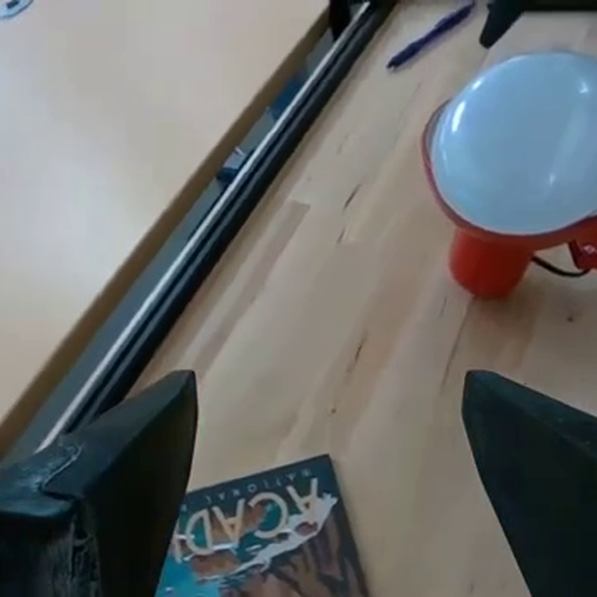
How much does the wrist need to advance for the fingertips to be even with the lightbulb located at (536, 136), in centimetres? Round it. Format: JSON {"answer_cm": 18}
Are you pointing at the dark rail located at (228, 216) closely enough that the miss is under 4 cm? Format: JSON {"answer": false}
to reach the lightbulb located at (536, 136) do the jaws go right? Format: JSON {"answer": true}
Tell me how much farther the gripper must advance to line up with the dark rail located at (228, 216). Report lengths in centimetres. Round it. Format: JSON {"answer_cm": 41}
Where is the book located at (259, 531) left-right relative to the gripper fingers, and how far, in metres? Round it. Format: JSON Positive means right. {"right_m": -0.03}
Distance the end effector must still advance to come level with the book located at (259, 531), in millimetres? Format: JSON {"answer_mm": 181}
